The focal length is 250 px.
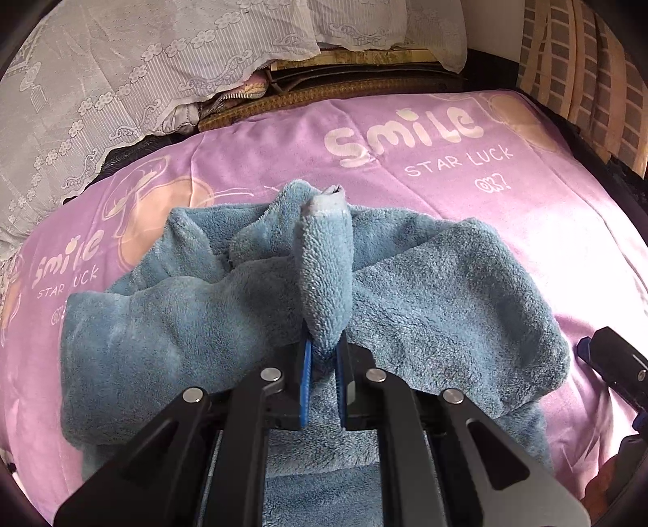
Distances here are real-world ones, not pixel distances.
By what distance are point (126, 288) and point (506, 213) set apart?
38.2cm

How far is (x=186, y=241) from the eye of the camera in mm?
176

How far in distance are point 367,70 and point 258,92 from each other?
10.07 inches

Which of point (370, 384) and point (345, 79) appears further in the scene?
point (345, 79)

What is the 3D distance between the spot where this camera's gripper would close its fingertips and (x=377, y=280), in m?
0.048

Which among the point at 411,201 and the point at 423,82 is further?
the point at 423,82

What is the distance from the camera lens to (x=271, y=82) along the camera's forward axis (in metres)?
0.438

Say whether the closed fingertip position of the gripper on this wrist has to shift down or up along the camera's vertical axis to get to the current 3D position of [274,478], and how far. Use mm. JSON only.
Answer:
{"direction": "down", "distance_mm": 76}

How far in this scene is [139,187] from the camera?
0.304 meters

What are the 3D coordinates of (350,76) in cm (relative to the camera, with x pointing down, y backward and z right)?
(-43.2, -45.0, 6.6)

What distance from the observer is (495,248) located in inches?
5.27

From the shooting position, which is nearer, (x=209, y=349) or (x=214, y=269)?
(x=209, y=349)

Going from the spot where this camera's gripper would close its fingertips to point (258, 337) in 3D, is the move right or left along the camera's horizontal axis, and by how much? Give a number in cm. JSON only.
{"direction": "left", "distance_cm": 3.4}

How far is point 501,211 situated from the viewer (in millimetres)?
211

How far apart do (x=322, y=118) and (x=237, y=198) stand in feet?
0.538

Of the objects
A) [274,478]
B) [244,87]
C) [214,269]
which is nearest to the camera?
[274,478]

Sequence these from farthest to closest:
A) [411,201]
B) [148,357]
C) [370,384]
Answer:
[411,201]
[148,357]
[370,384]

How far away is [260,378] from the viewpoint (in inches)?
2.86

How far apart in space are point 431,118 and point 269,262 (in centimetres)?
30.9

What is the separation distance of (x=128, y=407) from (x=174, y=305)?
7.8 cm

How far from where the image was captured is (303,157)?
28.6 centimetres

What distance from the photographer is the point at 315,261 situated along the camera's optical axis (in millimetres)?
91

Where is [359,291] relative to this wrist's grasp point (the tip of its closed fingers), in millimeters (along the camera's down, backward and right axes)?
(-20, -12, 21)

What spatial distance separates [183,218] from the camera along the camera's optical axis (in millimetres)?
184

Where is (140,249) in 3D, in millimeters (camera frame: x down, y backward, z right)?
(-19, -239, -216)

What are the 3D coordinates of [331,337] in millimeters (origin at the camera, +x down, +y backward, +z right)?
(31, -104, 4)

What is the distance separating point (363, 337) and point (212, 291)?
0.315 feet
